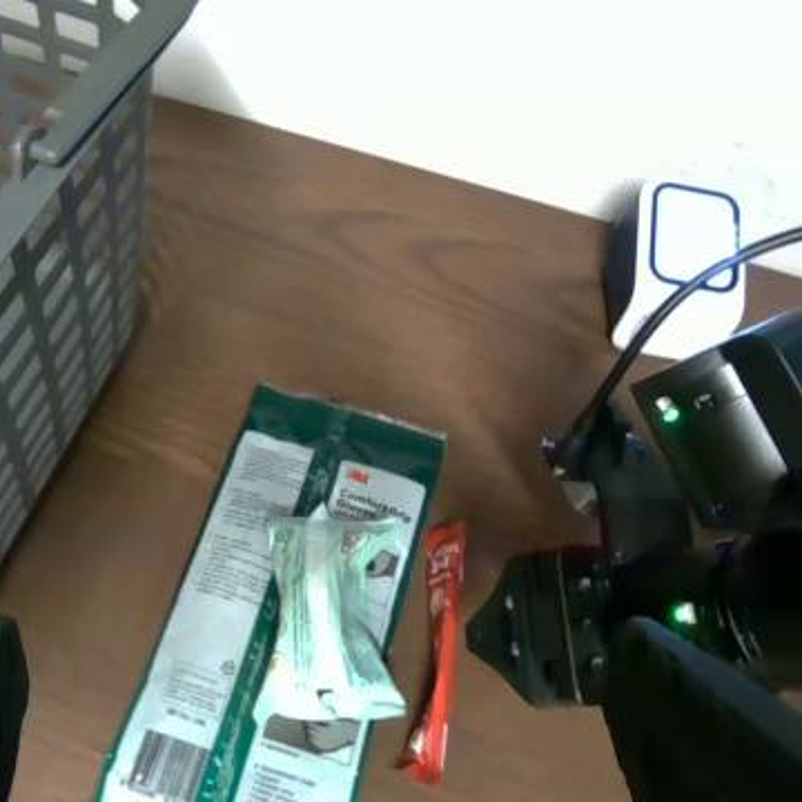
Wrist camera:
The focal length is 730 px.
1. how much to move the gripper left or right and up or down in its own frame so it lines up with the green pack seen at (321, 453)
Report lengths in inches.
The in-plane displacement from the gripper axis to the green pack seen at (321, 453) amounts to 0.3 in to the right and 7.1 in down.
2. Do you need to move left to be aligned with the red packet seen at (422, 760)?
nope
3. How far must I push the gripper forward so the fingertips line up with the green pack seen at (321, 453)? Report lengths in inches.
Still 14.2 in.
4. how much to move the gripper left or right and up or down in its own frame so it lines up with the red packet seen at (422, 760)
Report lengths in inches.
Move the gripper 2.5 in to the right and 11.6 in down.
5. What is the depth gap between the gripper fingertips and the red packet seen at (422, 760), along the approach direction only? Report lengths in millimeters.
Something like 209 mm.
